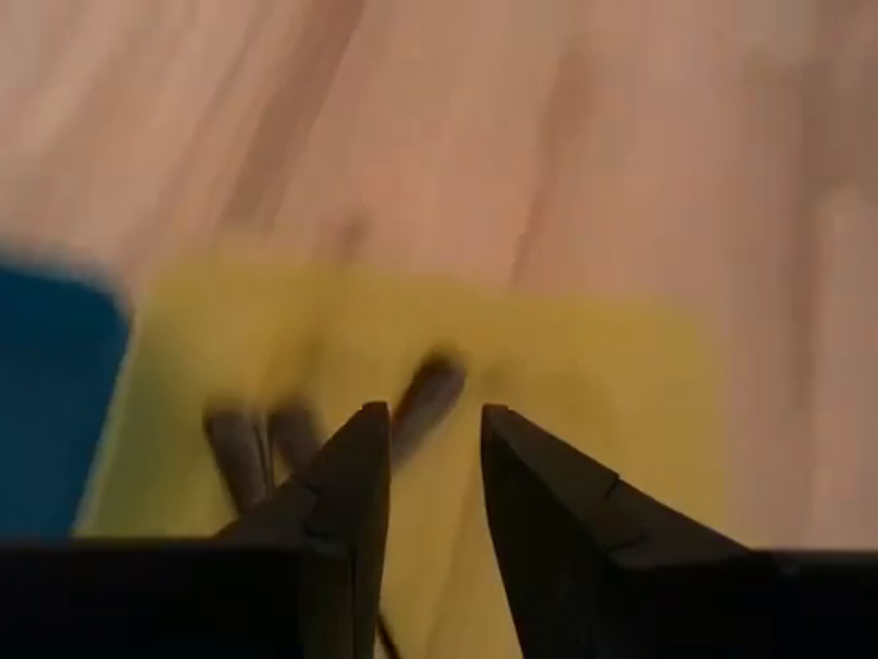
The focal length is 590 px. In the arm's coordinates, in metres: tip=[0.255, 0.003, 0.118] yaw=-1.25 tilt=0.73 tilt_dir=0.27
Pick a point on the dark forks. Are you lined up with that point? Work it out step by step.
Dark forks: at (235, 449)
Spot straight below the gripper: (407, 510)
Gap right in the image ≈ -0.068 m
Gap up in the image ≈ 0.023 m
Image right, in the arm's axes = (cos(yaw), sin(yaw)) = (cos(-1.25), sin(-1.25)) = (0.315, -0.949)
Image up, in the arm's axes = (-sin(yaw), cos(yaw)) = (0.949, 0.315)
Move = gap right × image right + gap up × image up = -0.068 × (0.315, -0.949) + 0.023 × (0.949, 0.315) = (0.000, 0.072) m
New position = tip + move = (0.255, 0.003) + (0.000, 0.072) = (0.255, 0.075) m
Distance to move = √(0.000² + 0.072²) = 0.072 m
Lined up (within 0.02 m)? 0.072 ≥ 0.02, so no
